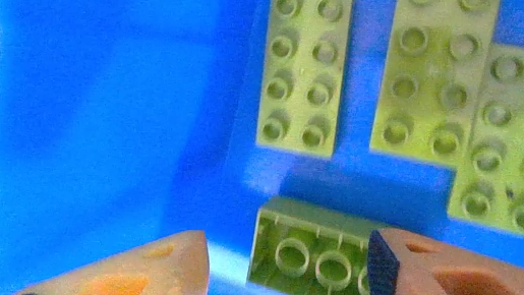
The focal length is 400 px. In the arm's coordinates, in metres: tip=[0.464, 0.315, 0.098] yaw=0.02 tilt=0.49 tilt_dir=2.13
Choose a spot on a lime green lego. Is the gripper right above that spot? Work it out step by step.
Lime green lego: pixel (509, 173)
Going straight down, the gripper lands at: (334, 179)
Gap right in the picture ≈ 0.062 m
Gap up in the picture ≈ 0.008 m
Picture right, in the arm's axes = (cos(yaw), sin(yaw)) = (cos(0.02), sin(0.02)) = (1.000, 0.020)
Picture up, in the arm's axes = (-sin(yaw), cos(yaw)) = (-0.020, 1.000)
Move = gap right · picture right + gap up · picture up = 0.062 · (1.000, 0.020) + 0.008 · (-0.020, 1.000) = (0.062, 0.009) m
New position = tip + move = (0.464, 0.315) + (0.062, 0.009) = (0.526, 0.324) m
Length of the move = √(0.062² + 0.009²) = 0.063 m
Lined up (within 0.02 m)? 0.063 ≥ 0.02, so no
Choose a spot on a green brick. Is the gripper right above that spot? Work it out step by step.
Green brick: pixel (308, 27)
Going straight down, the gripper lands at: (334, 179)
Gap right in the picture ≈ -0.008 m
Gap up in the picture ≈ 0.060 m
Picture right, in the arm's axes = (cos(yaw), sin(yaw)) = (cos(0.02), sin(0.02)) = (1.000, 0.020)
Picture up, in the arm's axes = (-sin(yaw), cos(yaw)) = (-0.020, 1.000)
Move = gap right · picture right + gap up · picture up = -0.008 · (1.000, 0.020) + 0.060 · (-0.020, 1.000) = (-0.009, 0.060) m
New position = tip + move = (0.464, 0.315) + (-0.009, 0.060) = (0.455, 0.375) m
Length of the move = √((-0.009)² + 0.060²) = 0.061 m
Lined up (within 0.02 m)? 0.061 ≥ 0.02, so no
